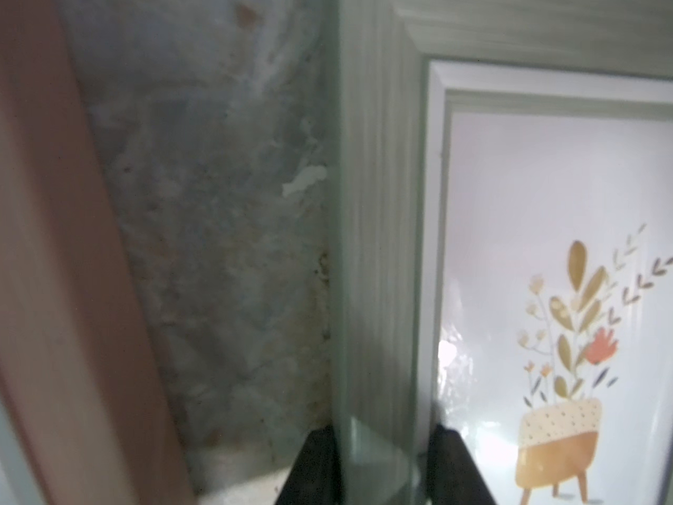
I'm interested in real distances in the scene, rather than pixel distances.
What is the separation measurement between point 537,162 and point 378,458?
0.074m

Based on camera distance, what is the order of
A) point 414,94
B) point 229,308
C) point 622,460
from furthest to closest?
1. point 622,460
2. point 229,308
3. point 414,94

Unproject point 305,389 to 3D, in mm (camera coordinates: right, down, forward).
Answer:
(-7, 34, 96)

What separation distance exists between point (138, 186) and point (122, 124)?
11 millimetres

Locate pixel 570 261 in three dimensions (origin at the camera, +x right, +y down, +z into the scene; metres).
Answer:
(0.063, 0.002, 0.087)

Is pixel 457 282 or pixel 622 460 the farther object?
pixel 622 460

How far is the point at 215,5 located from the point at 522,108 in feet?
0.222

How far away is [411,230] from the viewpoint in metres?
0.072

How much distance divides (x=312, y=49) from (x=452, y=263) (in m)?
0.055

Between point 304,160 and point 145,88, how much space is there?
0.107 feet

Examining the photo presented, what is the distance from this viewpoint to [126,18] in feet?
0.234

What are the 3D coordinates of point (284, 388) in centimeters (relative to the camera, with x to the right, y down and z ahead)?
(-1.3, 3.3, 9.5)

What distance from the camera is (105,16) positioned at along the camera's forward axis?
0.071 m

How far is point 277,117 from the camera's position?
0.257 feet

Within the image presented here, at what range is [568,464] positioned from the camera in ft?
0.347

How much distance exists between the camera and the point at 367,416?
0.076 metres

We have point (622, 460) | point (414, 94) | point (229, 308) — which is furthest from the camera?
point (622, 460)

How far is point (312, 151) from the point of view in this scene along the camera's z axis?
0.081 meters

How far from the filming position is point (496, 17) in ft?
0.216

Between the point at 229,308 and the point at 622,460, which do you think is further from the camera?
the point at 622,460

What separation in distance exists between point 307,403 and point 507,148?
7.9cm

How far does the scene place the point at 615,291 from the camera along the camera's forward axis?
91 millimetres

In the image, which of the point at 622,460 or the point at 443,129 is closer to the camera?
the point at 443,129
